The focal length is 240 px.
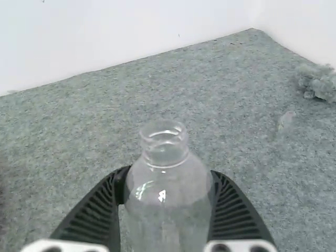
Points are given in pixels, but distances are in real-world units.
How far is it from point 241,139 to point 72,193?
0.206m

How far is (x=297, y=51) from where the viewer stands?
439 millimetres

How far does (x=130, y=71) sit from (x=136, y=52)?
0.153ft

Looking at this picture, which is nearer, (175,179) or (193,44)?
(175,179)

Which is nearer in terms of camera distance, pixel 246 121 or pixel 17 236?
pixel 17 236

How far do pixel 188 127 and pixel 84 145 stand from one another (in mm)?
137

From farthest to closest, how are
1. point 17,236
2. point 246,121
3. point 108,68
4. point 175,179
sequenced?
point 108,68
point 246,121
point 17,236
point 175,179

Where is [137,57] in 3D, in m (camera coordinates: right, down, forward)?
(-0.065, -0.127, 0.434)

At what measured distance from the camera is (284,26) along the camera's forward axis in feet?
1.475

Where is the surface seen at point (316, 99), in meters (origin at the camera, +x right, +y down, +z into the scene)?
(0.201, -0.038, 0.334)

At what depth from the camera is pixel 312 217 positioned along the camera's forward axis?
8.69 inches

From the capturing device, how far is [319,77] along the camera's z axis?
0.330 meters

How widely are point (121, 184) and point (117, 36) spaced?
340 millimetres

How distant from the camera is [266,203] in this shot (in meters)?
0.234

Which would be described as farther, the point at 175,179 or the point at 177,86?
the point at 177,86

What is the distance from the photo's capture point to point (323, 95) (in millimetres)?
321

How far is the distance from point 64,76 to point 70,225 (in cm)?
37.2

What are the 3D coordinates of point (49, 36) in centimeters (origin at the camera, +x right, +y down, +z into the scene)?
(-18.7, -13.7, 35.9)

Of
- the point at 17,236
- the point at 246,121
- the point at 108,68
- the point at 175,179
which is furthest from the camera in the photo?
the point at 108,68

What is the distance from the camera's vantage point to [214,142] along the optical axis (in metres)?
0.293

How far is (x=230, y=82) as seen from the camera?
37.3 cm

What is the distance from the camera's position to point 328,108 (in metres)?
0.319

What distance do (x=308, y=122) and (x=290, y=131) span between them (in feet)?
0.098
